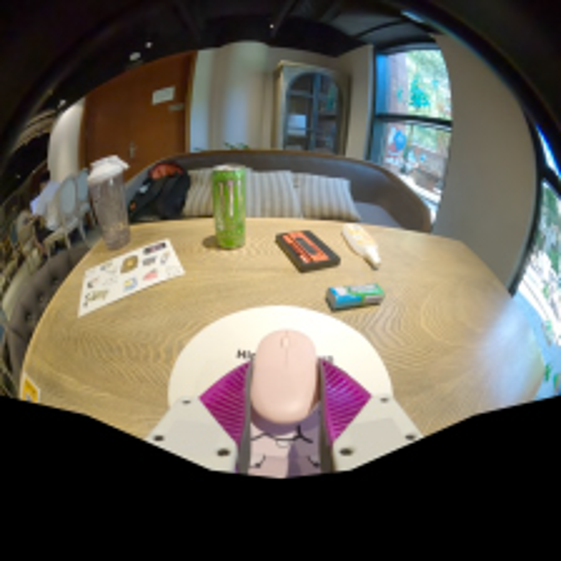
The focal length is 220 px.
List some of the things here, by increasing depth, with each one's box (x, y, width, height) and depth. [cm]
white round placemat: [168, 306, 225, 100]; 23.6 cm
blue green gum pack: [326, 283, 60, 28]; 30.0 cm
green drink can: [213, 165, 32, 83]; 32.9 cm
white sticker sheet: [78, 240, 107, 78]; 34.5 cm
clear plastic cup: [88, 158, 42, 92]; 38.9 cm
black red cassette tape: [275, 230, 66, 43]; 39.5 cm
white glue bottle: [343, 223, 38, 45]; 45.0 cm
black backpack: [128, 163, 62, 60]; 107.8 cm
striped pillow: [245, 170, 58, 48]; 109.9 cm
striped pillow: [183, 168, 30, 50]; 112.3 cm
striped pillow: [293, 173, 68, 50]; 112.6 cm
gray sofa: [125, 150, 306, 83]; 135.1 cm
glass door cabinet: [273, 63, 75, 92]; 188.4 cm

